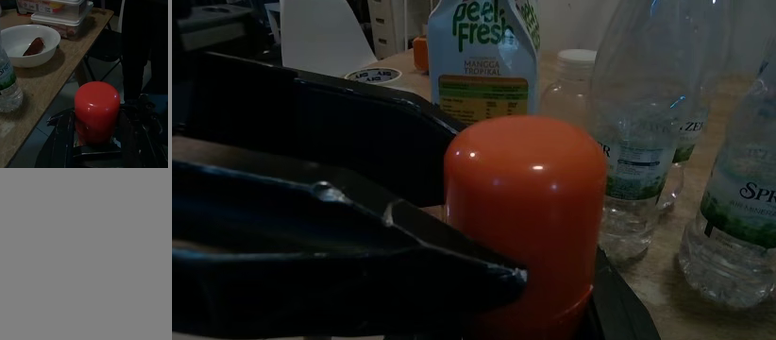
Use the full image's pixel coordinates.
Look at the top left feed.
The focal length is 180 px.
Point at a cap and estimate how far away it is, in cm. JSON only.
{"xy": [97, 107], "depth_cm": 9.8}
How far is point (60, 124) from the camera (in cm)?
8.9
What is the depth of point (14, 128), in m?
0.30
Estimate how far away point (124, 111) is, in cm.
10.3
